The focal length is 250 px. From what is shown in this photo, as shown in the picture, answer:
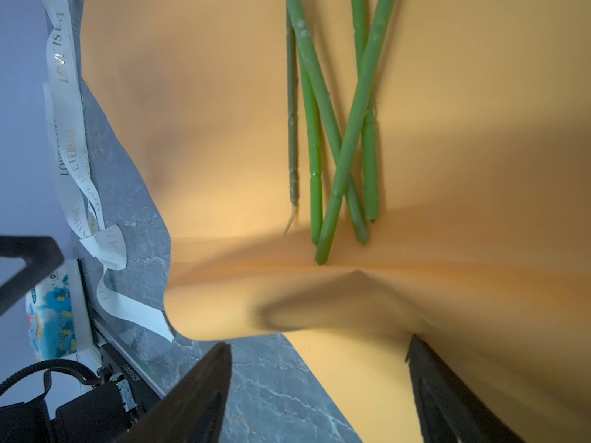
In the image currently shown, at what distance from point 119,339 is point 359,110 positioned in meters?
0.426

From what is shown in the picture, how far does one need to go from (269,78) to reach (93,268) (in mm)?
441

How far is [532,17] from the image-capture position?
0.206ft

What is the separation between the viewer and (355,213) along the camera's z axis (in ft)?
0.342

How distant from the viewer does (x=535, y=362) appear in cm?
6.9

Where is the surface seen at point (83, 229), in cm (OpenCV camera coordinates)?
(-28.5, 0.9, 37.0)

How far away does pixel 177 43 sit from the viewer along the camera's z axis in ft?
0.612

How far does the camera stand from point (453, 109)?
7.8 centimetres

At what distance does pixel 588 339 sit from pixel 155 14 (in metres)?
0.299

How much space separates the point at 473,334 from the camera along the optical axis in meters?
0.078

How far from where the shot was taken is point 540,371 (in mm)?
69

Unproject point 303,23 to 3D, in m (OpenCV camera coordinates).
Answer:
(0.004, -0.078, 0.103)

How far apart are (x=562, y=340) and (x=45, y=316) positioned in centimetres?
57.9

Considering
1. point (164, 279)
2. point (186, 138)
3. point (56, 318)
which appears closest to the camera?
point (186, 138)

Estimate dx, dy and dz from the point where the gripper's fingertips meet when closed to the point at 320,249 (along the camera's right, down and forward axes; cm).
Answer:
(0.3, -3.6, 1.5)

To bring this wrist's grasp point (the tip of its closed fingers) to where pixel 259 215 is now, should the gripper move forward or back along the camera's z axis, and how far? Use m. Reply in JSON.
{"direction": "forward", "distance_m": 0.054}

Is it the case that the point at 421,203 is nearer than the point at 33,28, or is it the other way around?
the point at 421,203

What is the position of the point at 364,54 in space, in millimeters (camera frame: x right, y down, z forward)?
(27, -60, 92)

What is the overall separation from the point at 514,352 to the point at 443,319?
0.068 feet

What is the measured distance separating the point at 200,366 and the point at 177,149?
0.167 meters

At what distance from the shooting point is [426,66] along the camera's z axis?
0.082 m

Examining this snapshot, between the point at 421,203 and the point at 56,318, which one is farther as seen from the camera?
the point at 56,318

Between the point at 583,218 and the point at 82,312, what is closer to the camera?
the point at 583,218

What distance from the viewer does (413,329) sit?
0.302 feet

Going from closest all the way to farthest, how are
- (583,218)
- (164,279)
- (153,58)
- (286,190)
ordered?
(583,218), (286,190), (153,58), (164,279)

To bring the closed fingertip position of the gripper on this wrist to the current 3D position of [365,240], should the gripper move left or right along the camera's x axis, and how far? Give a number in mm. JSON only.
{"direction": "right", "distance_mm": 22}

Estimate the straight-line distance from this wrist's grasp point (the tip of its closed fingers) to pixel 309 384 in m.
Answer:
0.059
